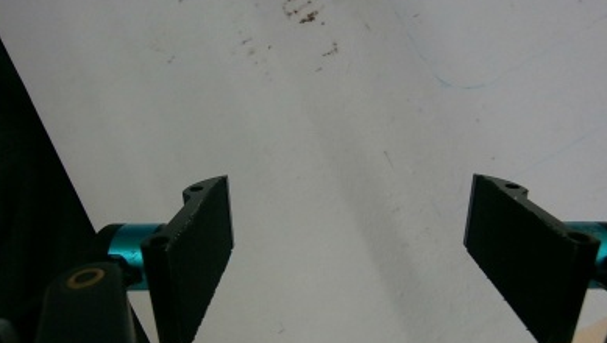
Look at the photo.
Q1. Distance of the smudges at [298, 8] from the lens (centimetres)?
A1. 27.7cm.

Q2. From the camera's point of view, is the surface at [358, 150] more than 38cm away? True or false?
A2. False.

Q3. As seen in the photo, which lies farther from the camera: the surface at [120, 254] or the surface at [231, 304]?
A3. The surface at [231, 304].

